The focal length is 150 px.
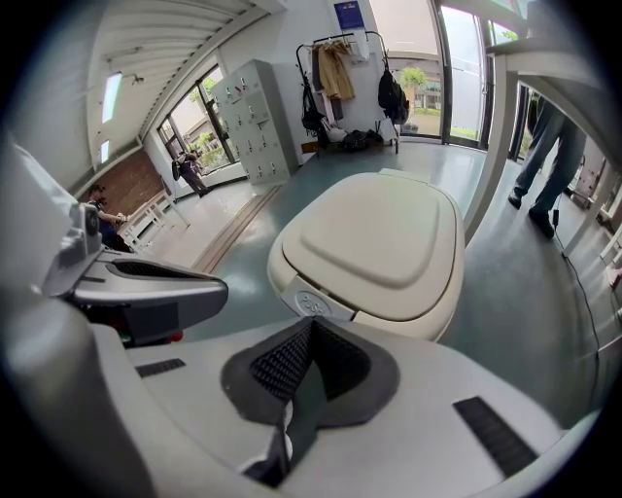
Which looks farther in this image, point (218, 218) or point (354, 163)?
point (218, 218)

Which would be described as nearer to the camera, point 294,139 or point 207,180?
point 294,139

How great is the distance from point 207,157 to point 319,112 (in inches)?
126.27

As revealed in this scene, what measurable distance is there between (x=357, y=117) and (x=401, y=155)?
0.823m

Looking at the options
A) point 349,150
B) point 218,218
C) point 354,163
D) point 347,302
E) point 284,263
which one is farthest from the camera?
point 218,218

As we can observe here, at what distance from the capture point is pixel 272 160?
2.036 metres

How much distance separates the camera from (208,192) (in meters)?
3.217

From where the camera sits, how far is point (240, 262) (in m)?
0.759

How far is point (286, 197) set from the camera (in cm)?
114.7

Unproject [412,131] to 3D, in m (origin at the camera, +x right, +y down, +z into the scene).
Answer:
(1.574, -1.770, 1.698)

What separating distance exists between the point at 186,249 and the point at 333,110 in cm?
266.1

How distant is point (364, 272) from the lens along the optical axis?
12.2cm

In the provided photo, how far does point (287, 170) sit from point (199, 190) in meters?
2.655

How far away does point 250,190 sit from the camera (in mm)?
2428

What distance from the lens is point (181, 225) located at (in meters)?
2.305

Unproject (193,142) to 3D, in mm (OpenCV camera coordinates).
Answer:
(-3090, -2640, 2709)

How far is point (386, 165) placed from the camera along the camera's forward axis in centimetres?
122.6

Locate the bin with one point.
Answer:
(374, 239)
